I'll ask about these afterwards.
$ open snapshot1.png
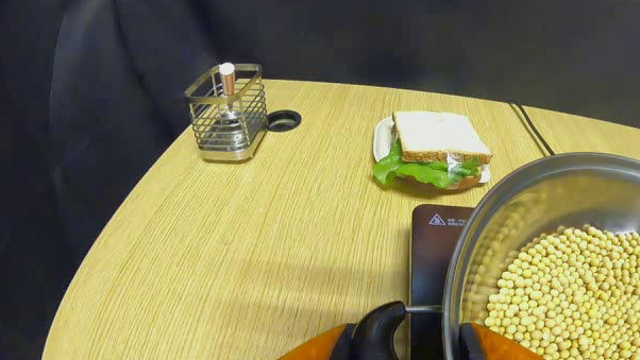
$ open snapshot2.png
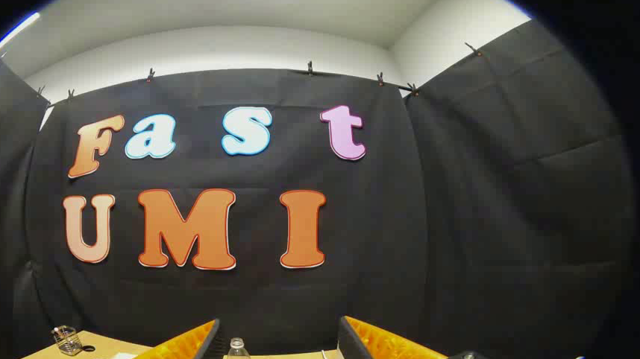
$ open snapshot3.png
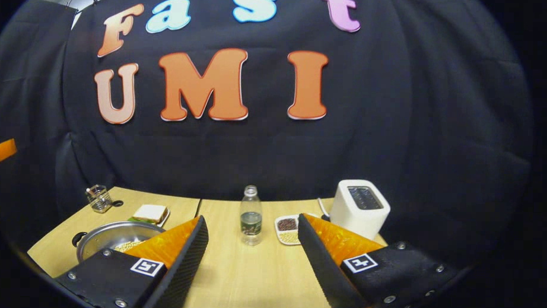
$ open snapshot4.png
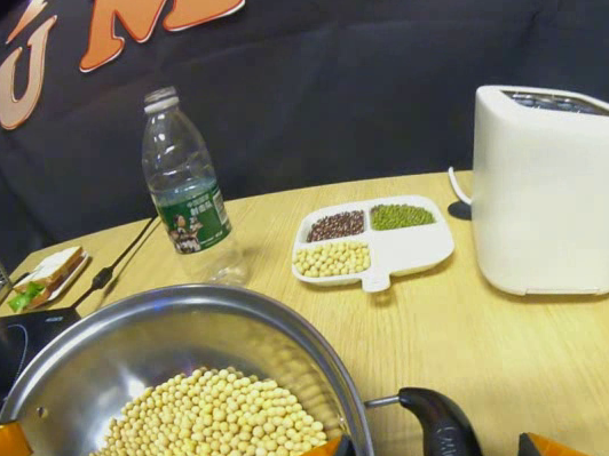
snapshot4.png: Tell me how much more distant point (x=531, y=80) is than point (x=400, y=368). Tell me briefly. About 10.3 inches.
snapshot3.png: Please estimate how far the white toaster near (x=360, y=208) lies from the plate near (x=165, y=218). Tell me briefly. Around 23.9 inches.
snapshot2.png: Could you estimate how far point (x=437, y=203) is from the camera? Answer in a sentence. The depth is 35.2 inches.
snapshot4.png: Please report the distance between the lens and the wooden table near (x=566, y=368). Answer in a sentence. I'd estimate 6.5 inches.
